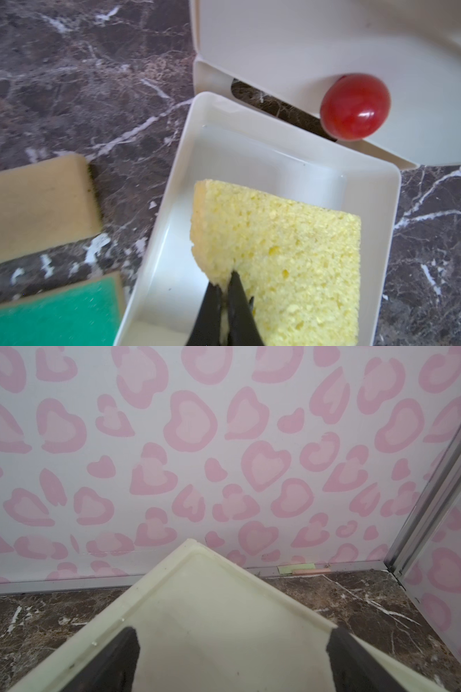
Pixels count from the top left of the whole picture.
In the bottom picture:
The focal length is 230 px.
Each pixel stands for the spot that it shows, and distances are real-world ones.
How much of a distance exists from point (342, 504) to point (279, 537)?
119 mm

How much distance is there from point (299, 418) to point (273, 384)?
0.055 metres

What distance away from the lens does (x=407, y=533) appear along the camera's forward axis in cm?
43.9

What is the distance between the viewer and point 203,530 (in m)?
0.400

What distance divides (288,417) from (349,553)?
29.9 centimetres

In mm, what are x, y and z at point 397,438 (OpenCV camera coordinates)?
(248, -112, 339)

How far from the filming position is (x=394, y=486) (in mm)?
388

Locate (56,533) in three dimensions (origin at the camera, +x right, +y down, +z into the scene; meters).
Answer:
(-0.276, 0.021, 0.373)

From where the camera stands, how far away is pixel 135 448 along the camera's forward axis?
312 mm

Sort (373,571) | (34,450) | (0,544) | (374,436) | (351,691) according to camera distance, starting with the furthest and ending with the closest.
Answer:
(373,571) > (0,544) > (374,436) > (34,450) > (351,691)

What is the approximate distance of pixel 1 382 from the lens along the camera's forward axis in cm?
25.7

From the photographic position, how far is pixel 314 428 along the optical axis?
32.0 centimetres

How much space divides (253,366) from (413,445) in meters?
0.270

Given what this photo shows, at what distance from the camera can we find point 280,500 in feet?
1.251

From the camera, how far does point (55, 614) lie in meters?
0.357

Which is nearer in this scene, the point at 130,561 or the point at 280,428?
the point at 280,428

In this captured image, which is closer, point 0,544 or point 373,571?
point 0,544
